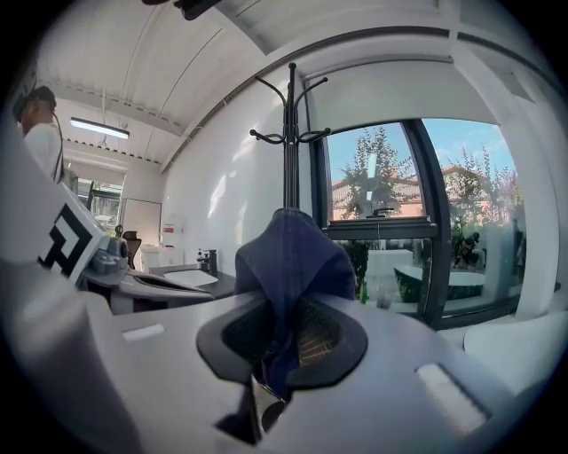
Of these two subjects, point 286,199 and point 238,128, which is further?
point 238,128

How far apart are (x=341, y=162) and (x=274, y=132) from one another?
1.657 ft

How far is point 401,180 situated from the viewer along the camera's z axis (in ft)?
2.121

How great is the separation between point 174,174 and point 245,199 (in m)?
2.456

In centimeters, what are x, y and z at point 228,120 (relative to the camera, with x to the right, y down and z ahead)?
(-63.7, -116.4, 119.8)

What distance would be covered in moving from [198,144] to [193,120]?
634mm

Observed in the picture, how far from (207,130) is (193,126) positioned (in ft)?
1.316

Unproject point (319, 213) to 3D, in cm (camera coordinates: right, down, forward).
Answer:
(21.4, -7.5, 84.8)

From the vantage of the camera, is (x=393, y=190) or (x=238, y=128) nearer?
(x=393, y=190)

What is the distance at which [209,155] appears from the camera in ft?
4.208

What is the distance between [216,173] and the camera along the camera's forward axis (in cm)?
111.8

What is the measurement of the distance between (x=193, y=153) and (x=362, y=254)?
7.750ft

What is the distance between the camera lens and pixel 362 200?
0.772 m

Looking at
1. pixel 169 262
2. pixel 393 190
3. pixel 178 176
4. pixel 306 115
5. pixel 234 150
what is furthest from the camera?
pixel 178 176

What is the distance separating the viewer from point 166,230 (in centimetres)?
127.9

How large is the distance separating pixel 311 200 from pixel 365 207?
346 mm

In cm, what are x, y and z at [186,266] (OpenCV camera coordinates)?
(-90.0, 37.9, 102.7)

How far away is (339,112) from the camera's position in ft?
2.450

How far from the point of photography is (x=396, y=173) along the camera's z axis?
66.5 centimetres

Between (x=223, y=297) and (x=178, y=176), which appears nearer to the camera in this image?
(x=223, y=297)

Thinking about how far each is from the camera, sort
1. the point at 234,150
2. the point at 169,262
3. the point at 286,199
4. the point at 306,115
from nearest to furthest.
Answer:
the point at 286,199, the point at 306,115, the point at 234,150, the point at 169,262

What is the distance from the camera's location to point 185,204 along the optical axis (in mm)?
1493

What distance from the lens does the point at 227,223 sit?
0.942 meters
